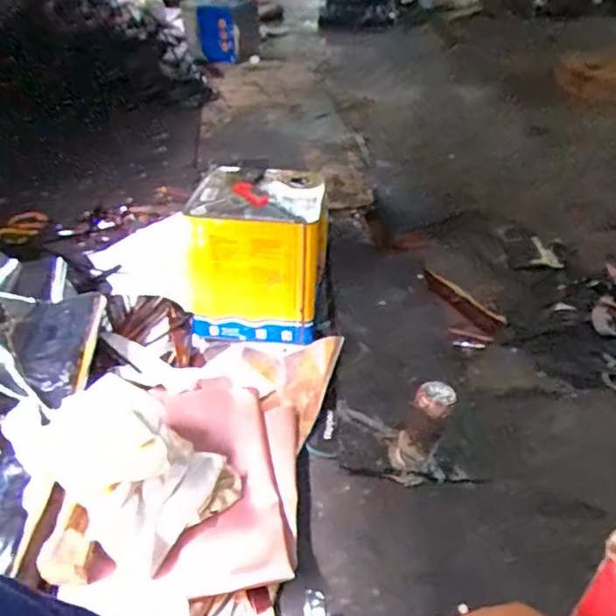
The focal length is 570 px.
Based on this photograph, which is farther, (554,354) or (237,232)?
(554,354)

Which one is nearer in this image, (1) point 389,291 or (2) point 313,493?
(2) point 313,493

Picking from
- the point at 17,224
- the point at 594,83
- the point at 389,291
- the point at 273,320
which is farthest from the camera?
the point at 594,83

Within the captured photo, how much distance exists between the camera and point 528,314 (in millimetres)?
1207

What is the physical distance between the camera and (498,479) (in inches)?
35.64

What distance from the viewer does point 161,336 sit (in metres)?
1.109

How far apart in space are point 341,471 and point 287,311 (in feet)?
1.051

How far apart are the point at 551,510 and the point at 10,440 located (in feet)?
2.559

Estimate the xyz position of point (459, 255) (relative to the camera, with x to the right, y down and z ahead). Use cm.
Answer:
(35.0, -12.2, 132.5)

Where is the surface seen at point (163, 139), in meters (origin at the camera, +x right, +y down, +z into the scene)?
(-0.513, -0.597, 2.037)

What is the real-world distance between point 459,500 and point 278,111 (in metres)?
1.748

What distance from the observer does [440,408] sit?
31.22 inches

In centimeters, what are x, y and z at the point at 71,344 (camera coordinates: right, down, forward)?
(-38.7, 5.9, 93.8)

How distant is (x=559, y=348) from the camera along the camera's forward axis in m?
1.128

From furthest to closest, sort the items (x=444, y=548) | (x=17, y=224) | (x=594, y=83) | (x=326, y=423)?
1. (x=594, y=83)
2. (x=17, y=224)
3. (x=326, y=423)
4. (x=444, y=548)

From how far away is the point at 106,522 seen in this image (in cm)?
74.6

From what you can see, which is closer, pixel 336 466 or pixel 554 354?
pixel 336 466

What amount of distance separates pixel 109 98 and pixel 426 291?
4.942 ft

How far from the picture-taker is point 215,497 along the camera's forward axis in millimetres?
820

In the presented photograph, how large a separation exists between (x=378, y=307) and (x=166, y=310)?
0.426 meters

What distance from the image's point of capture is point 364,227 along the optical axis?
1.561m

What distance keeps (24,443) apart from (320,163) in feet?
4.251

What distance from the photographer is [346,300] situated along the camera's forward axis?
1.172 m
